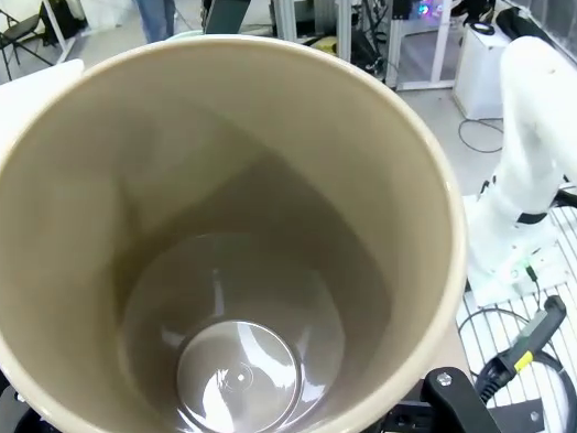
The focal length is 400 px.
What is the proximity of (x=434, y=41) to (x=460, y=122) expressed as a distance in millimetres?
930

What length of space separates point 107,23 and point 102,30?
7.7 centimetres

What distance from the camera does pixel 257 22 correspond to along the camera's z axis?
2813mm

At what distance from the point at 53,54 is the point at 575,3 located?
449.0 centimetres

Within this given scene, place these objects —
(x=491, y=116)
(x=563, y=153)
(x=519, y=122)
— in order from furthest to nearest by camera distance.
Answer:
(x=491, y=116)
(x=519, y=122)
(x=563, y=153)

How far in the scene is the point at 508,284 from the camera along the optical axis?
659 millimetres

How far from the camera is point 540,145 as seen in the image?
482 mm

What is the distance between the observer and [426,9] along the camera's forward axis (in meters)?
2.55

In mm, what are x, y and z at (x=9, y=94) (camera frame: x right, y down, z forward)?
(-851, -375, 973)

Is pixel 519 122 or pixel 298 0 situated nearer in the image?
pixel 519 122

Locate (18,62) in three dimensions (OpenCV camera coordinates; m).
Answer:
(-2.427, -1.399, 2.835)

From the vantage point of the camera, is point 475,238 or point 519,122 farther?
point 475,238

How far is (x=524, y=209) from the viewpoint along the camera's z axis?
550mm

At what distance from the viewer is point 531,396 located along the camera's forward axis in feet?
1.77

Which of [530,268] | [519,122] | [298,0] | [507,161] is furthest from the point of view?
[298,0]

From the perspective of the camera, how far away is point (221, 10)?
0.28m

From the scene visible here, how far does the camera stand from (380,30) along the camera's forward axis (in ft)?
6.76

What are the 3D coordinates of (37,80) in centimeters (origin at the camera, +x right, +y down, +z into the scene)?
(-75.4, -41.1, 99.4)

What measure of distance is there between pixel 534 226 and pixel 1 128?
4.102 ft

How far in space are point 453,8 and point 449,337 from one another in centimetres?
251.3

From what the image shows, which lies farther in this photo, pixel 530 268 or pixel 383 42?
pixel 383 42

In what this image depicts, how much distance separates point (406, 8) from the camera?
1716 mm

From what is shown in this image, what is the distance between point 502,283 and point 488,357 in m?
0.14
